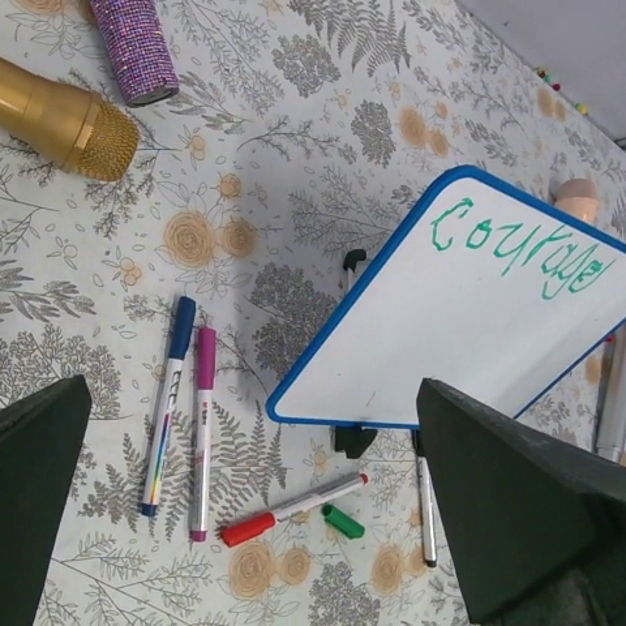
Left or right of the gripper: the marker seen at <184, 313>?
left
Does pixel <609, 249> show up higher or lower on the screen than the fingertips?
higher
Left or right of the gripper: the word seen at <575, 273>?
right
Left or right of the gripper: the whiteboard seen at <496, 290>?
right
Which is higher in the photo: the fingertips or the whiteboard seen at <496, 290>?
the whiteboard seen at <496, 290>
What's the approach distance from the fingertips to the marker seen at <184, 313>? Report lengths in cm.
16.1
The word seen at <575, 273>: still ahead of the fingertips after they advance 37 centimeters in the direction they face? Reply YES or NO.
NO
